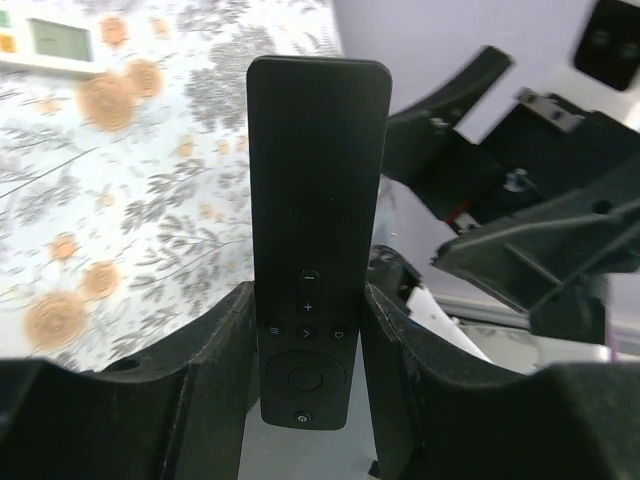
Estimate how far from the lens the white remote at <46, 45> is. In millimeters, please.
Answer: 252
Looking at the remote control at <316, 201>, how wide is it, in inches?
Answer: 1.4
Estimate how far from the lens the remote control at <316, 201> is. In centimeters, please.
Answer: 11.7
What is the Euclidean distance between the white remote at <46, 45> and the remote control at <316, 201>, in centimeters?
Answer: 25.0
